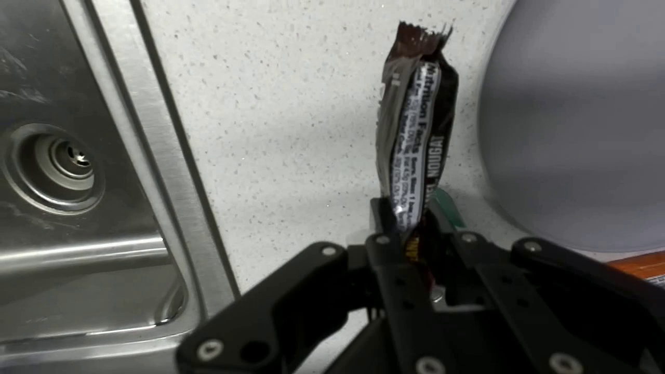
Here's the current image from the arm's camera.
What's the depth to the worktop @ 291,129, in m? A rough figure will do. 0.28 m
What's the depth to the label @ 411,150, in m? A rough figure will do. 0.14 m
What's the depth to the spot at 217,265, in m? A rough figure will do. 0.34 m
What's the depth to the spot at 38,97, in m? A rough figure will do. 0.40 m
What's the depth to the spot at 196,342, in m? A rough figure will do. 0.08 m
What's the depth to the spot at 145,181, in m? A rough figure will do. 0.30 m
